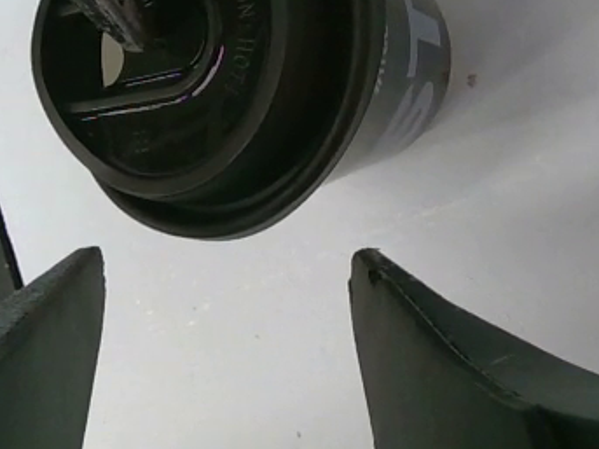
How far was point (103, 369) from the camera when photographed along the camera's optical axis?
320 millimetres

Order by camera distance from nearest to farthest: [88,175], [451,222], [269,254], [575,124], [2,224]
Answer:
[575,124] < [451,222] < [269,254] < [88,175] < [2,224]

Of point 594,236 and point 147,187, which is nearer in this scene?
point 147,187

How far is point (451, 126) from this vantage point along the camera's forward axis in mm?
221

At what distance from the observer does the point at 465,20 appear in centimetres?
21.4

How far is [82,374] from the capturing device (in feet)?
0.411

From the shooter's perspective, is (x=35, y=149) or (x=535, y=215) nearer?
(x=535, y=215)

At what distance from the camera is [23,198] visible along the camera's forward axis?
33.8 cm

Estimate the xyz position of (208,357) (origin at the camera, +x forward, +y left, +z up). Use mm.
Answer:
(286, 38, -55)

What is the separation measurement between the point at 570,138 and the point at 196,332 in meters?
0.163

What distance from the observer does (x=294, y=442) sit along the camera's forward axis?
268 millimetres

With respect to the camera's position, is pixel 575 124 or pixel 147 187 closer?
pixel 147 187

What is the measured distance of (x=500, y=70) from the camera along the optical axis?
0.693 ft

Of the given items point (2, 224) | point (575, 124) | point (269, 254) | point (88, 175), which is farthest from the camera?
point (2, 224)

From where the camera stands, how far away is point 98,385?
1.063ft

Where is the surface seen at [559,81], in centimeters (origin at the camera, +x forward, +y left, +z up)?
(20.3, -7.5, 4.2)

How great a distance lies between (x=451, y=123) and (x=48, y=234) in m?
0.208

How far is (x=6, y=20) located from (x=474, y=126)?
0.244m

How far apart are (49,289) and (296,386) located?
16.5cm

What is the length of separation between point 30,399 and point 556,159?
165mm

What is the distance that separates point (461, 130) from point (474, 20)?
3.4 centimetres

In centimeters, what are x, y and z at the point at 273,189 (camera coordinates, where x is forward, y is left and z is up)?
(14.8, 0.6, 0.8)

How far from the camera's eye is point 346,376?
0.252 meters
